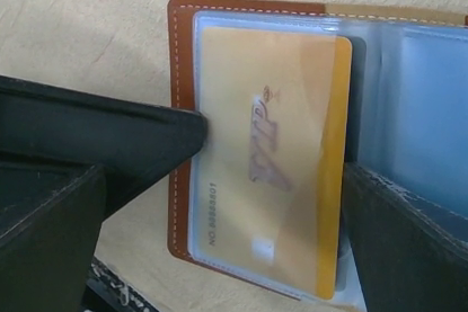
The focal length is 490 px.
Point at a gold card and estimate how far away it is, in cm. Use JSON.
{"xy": [273, 74], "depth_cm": 15.5}
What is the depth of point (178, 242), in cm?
20.4
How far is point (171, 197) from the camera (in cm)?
20.0
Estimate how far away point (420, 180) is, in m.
0.129
